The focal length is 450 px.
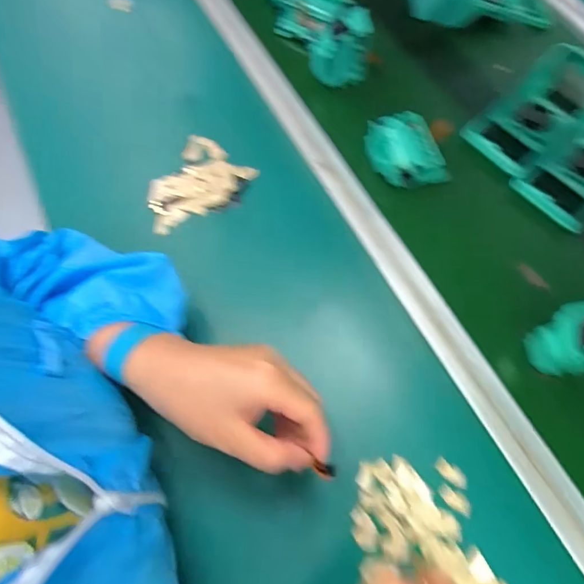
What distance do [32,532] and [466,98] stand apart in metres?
0.638

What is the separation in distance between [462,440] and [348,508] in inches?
4.74

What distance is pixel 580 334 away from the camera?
0.371 meters

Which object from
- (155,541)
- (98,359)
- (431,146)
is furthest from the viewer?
(431,146)

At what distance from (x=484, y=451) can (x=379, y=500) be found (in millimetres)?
105

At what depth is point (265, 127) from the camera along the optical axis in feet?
3.255

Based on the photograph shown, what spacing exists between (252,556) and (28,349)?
0.251m

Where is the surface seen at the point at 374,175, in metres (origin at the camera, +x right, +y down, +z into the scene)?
(0.105, -0.148, 0.561)

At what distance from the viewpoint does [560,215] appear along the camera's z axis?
48.0 centimetres

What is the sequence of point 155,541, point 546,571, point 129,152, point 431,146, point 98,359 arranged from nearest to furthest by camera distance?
point 155,541
point 98,359
point 546,571
point 431,146
point 129,152

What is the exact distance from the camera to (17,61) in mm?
1005

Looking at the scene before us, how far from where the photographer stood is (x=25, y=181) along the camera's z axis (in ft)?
6.513

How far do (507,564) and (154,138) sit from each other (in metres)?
1.053

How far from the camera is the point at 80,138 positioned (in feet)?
3.593

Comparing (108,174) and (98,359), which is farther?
(108,174)

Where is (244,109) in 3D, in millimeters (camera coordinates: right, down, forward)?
(-106, -409, 988)

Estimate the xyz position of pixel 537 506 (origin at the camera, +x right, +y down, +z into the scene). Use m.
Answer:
(0.206, 0.179, 0.392)

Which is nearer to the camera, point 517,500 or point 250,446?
point 250,446

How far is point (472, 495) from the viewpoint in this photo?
414 mm

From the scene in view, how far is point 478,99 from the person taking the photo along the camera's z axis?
1.932 feet

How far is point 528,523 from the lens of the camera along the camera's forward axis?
1.287 ft

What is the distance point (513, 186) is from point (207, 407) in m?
0.411

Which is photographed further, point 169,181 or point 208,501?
point 169,181
